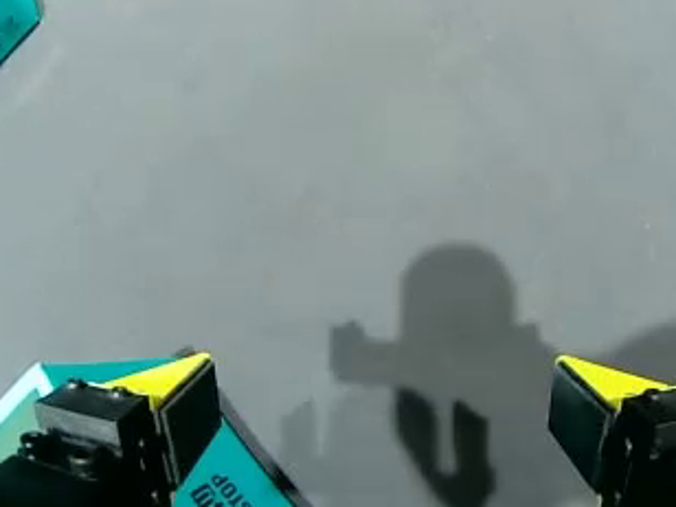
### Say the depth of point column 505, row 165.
Approx. 29.1 centimeters

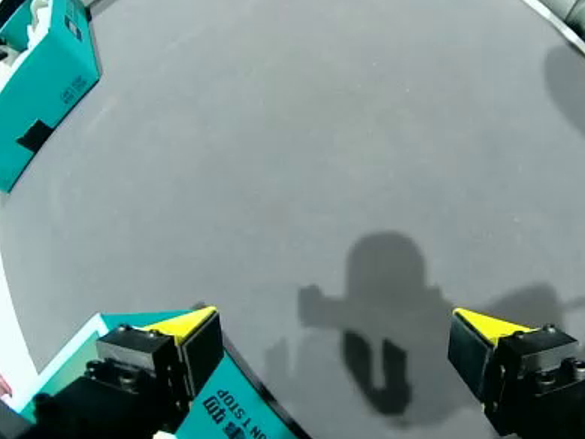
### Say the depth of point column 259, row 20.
Approx. 37.5 centimeters

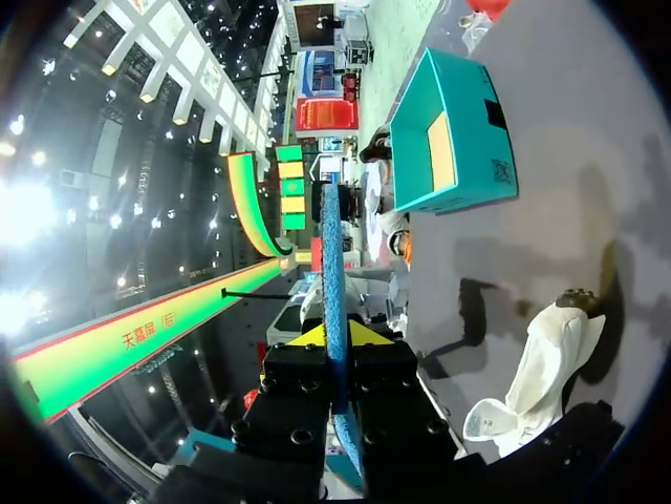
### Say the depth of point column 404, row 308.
Approx. 263.2 centimeters

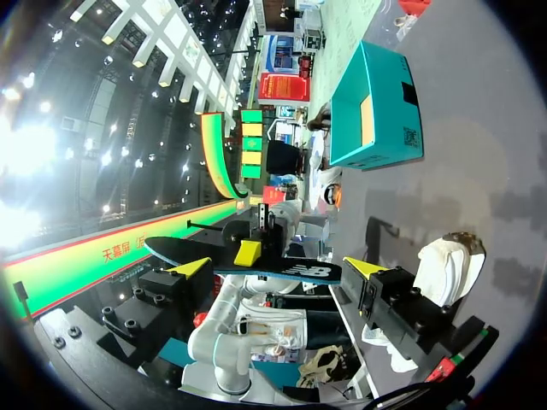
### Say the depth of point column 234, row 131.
Approx. 804.9 centimeters

